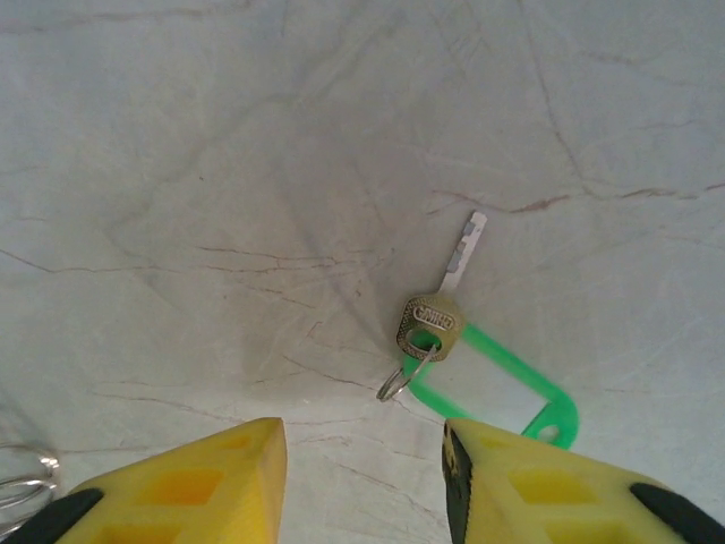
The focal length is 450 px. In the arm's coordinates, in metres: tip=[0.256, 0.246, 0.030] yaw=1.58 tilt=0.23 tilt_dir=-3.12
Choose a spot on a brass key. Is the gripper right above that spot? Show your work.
Brass key: at (432, 322)
Going straight down, the gripper lands at: (364, 398)
Error right in the image ≈ 0.016 m
Error up in the image ≈ 0.021 m
Image right, in the arm's axes = (cos(yaw), sin(yaw)) = (cos(1.58), sin(1.58)) = (-0.009, 1.000)
Image up, in the arm's axes = (-sin(yaw), cos(yaw)) = (-1.000, -0.009)
Move = error right × image right + error up × image up = 0.016 × (-0.009, 1.000) + 0.021 × (-1.000, -0.009) = (-0.021, 0.016) m
New position = tip + move = (0.256, 0.246) + (-0.021, 0.016) = (0.235, 0.262) m
Length of the move = √((-0.021)² + 0.016²) = 0.026 m
Lined up (within 0.02 m)? 0.026 ≥ 0.02, so no
